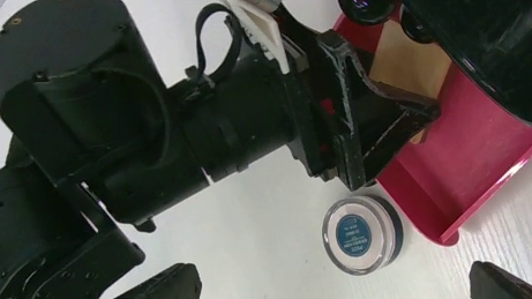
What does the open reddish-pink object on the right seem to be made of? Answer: It seems to be made of plastic.
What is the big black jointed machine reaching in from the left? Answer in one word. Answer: Robot
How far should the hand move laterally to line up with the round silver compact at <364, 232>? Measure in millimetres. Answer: right by 24 mm
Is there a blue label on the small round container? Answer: Yes, there is.
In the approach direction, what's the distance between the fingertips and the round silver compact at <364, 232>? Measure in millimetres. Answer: approx. 156 mm
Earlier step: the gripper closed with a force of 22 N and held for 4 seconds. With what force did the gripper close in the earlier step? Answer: The gripper closed with a force of 22 N.
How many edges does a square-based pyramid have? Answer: A square-based pyramid has eight edges.
